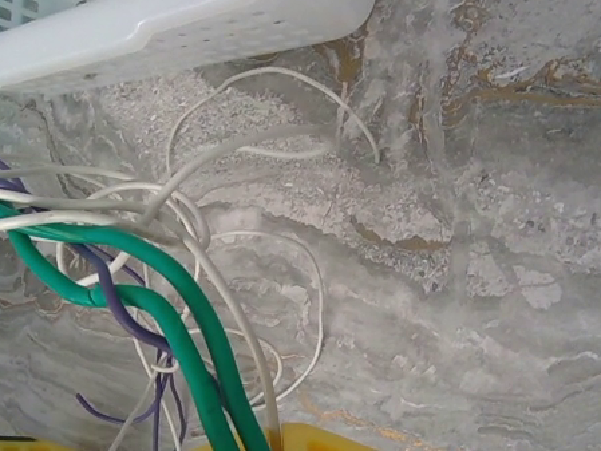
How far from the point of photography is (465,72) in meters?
0.199

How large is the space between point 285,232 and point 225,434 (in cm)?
15.8

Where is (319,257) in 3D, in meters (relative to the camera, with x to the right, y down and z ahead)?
(0.007, 0.013, 0.216)

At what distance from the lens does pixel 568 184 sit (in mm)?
179

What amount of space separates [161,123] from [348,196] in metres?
0.111

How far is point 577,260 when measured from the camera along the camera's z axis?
0.573ft

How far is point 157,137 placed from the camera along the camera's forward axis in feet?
0.869

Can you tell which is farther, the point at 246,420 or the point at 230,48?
the point at 230,48

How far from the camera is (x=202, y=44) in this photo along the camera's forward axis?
0.197 metres

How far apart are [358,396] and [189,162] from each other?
124 mm

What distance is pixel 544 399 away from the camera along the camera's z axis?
0.174 m

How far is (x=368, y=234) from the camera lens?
0.208 metres

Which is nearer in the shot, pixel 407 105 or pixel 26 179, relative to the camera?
pixel 407 105

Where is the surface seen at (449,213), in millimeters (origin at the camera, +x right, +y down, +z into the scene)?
(54, -4, 195)

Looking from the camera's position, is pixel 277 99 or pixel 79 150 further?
pixel 79 150

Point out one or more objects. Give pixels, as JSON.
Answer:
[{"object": "green cable", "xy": [206, 315]}]

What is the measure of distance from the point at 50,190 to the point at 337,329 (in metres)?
0.196

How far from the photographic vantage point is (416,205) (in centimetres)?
20.1
